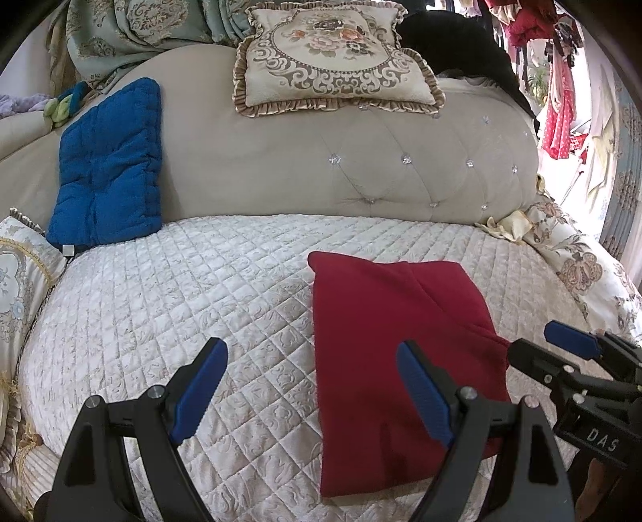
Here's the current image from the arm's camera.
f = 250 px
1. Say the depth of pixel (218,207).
0.587 m
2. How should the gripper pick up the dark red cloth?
Pinch a raised fold of the cloth gently and lift slowly so the quilted cover beneath isn't snagged.
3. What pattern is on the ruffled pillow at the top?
Flowers inside an ornate scrollwork border
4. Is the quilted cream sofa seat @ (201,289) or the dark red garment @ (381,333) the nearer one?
the dark red garment
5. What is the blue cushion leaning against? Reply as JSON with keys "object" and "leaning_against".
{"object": "blue cushion", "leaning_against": "beige backrest"}
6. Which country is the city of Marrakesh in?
Marrakesh is in Morocco.
